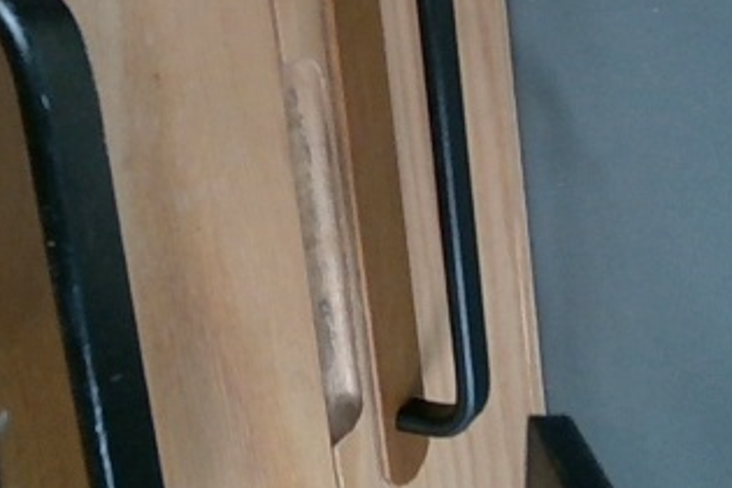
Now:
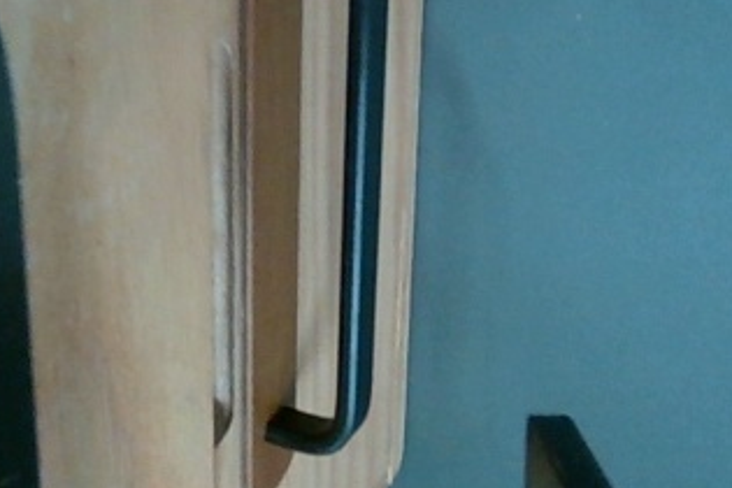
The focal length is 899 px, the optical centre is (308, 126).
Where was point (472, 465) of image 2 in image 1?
[625, 469]
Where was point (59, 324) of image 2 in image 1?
[174, 298]
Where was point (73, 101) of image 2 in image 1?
[166, 109]
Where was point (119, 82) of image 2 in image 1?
[206, 93]
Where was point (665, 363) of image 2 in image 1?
out of view
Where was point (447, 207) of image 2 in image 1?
[560, 211]
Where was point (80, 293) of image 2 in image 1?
[190, 273]
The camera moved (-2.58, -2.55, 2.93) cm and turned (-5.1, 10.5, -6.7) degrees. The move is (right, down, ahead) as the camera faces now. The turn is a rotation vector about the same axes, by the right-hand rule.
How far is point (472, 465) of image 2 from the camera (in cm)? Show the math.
In image 1: (625, 469)
Lens distortion: small
Without the rotation = (625, 469) rotated by (5.1, -10.5, 6.7) degrees = (409, 391)
Disparity in y = 391 - 465 = -74 px
Pixels from centre = 391 - 126 = 265 px
Depth = (focal length * move down - pixels from centre * move ahead) / disparity = (899 * (-2.55) - 265 * 2.93) / (-74) = (-2292.45 - 776.45) / (-74) = -3068.9 / (-74) = 41.5 cm
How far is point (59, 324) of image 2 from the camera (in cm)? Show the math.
In image 1: (174, 298)
Lens distortion: small
Without the rotation = (174, 298) rotated by (5.1, -10.5, 6.7) degrees = (-14, 195)
Disparity in y = 195 - 324 = -129 px
Pixels from centre = 195 - 126 = 69 px
Depth = (focal length * move down - pixels from centre * move ahead) / disparity = (899 * (-2.55) - 69 * 2.93) / (-129) = (-2292.45 - 202.17) / (-129) = -2494.62 / (-129) = 19.3 cm
